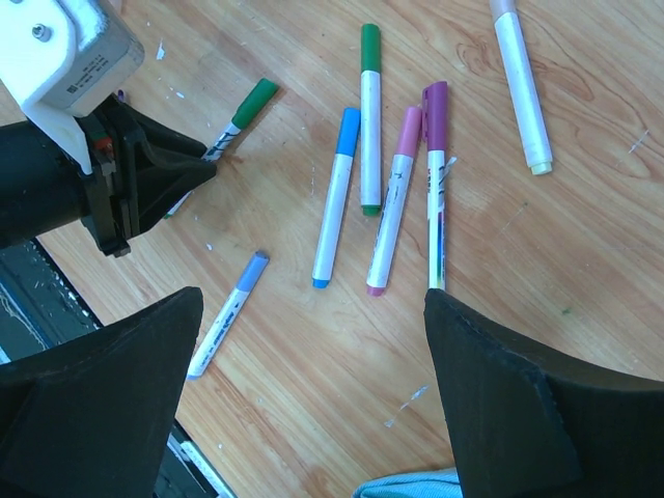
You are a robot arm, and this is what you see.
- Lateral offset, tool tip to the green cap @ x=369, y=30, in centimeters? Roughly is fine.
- Looks like 3 centimeters to the right.
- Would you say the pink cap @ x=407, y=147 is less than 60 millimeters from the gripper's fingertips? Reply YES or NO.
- NO.
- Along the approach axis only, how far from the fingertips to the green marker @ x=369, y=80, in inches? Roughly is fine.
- Roughly 7 inches.
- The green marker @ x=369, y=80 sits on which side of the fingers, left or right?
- From what I can see, right.
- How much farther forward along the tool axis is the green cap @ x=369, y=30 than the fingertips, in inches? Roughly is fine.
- Something like 8 inches.
